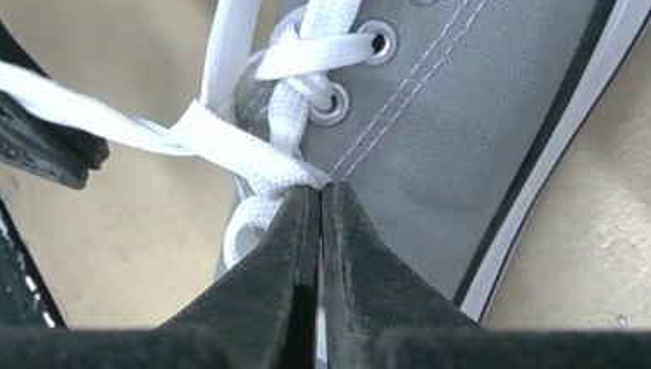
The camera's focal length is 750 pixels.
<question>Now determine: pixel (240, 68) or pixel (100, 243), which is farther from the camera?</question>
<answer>Pixel (100, 243).</answer>
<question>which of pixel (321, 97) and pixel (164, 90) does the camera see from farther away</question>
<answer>Pixel (164, 90).</answer>
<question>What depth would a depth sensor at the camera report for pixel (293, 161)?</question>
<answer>15.1 centimetres.</answer>
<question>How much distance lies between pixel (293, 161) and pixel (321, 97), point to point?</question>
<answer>1.4 centimetres.</answer>
